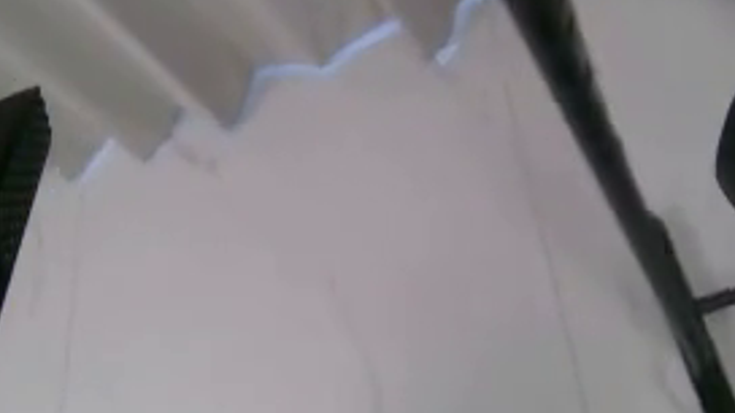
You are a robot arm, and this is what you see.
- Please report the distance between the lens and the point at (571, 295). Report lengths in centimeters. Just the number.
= 113.5
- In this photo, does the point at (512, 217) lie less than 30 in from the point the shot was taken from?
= Nope.
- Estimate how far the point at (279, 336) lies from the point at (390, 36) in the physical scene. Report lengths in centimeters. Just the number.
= 51.3
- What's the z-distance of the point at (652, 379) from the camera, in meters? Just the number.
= 1.052
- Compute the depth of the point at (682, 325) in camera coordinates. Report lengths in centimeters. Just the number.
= 86.1
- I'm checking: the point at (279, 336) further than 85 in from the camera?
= Nope.
